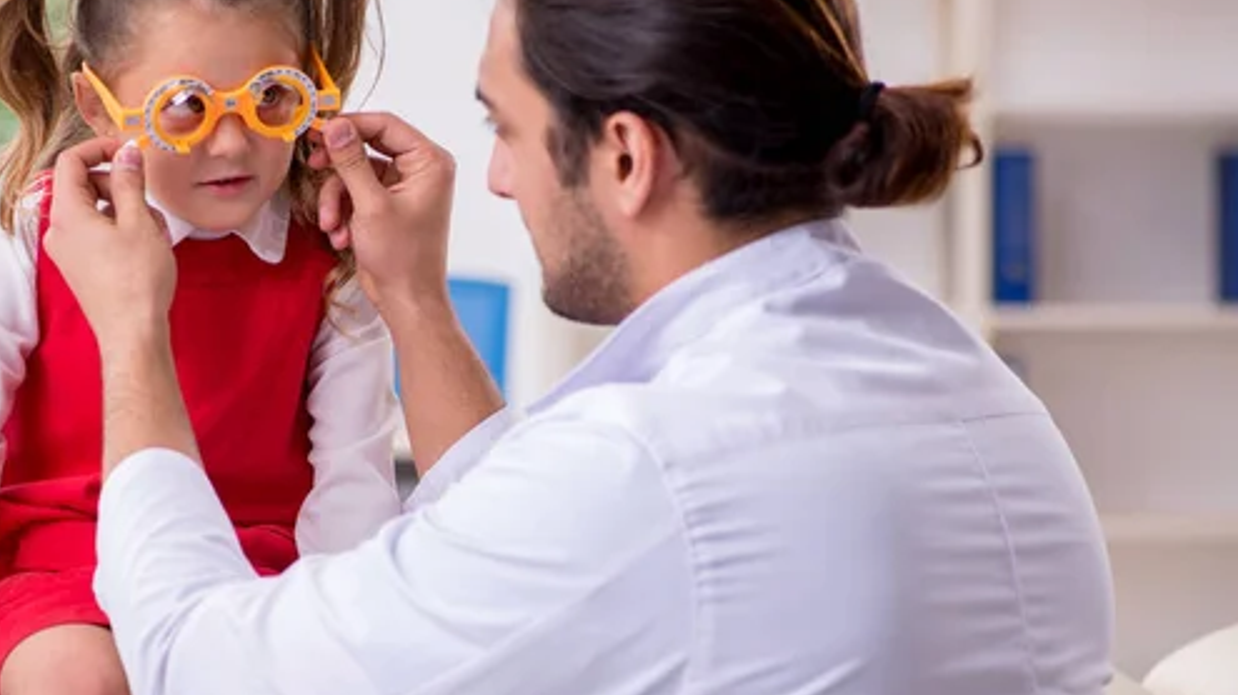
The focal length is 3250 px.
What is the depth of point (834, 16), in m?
2.300
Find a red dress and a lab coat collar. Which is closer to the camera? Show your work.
Red dress: pixel (223, 411), depth ≈ 271.9 cm
Lab coat collar: pixel (704, 303), depth ≈ 225.7 cm
Comparison: 225.7 < 271.9
Closer to the camera: lab coat collar
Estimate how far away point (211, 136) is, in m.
2.614
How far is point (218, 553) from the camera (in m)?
2.257
